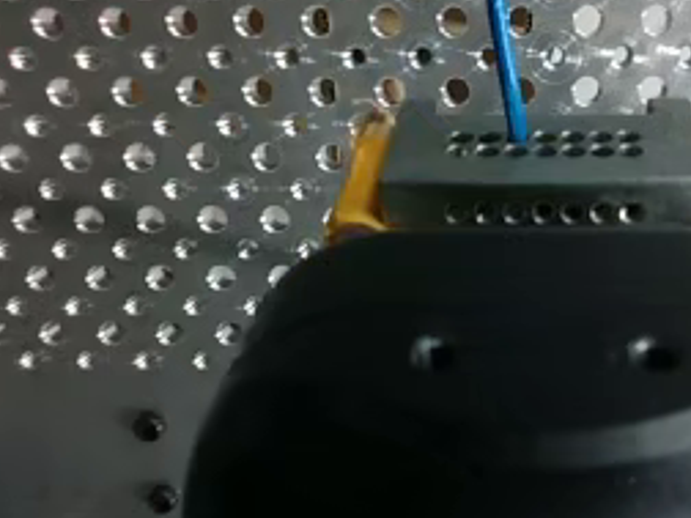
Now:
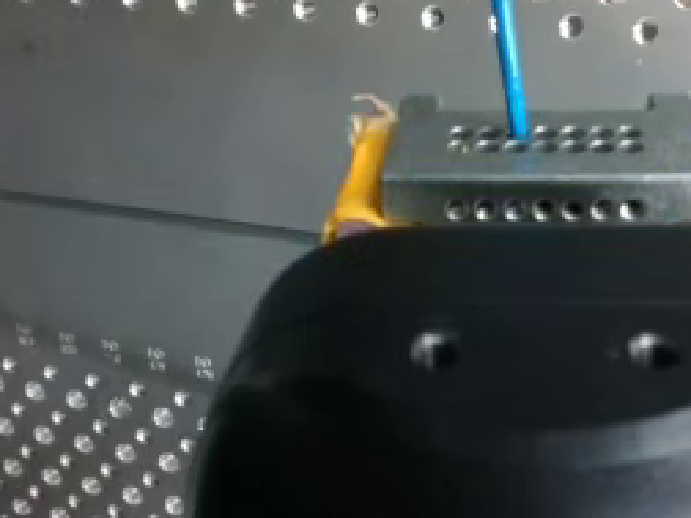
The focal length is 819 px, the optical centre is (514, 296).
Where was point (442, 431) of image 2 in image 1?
on the gripper
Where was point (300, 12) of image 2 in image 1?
out of view
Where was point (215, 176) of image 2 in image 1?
out of view
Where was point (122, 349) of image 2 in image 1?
out of view
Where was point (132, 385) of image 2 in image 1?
out of view
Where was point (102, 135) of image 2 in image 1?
out of view
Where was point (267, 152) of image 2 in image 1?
out of view
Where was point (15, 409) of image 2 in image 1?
out of view
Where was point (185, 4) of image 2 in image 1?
out of view
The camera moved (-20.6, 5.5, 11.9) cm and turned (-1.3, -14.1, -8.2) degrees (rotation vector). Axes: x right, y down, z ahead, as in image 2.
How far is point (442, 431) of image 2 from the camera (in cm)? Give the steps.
Same point in image 1: it moves with the camera, so can't triangulate
Depth by eye ~ 6.9 cm
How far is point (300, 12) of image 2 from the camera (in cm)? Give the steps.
Same point in image 1: out of view, so can't triangulate
Depth by eye ~ 24.3 cm
